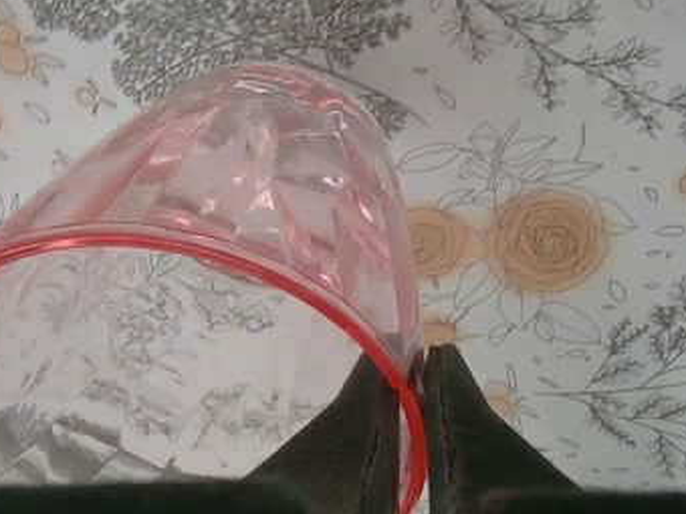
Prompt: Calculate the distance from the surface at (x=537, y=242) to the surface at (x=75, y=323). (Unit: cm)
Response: 15.1 cm.

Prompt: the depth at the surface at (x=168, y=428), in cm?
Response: 16.8 cm.

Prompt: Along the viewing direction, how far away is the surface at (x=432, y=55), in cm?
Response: 23.3 cm.

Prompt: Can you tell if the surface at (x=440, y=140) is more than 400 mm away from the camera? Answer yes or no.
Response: No.

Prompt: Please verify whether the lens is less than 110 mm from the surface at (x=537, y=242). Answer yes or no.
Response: No.

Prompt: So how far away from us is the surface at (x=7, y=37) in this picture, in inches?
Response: 10.0 in.

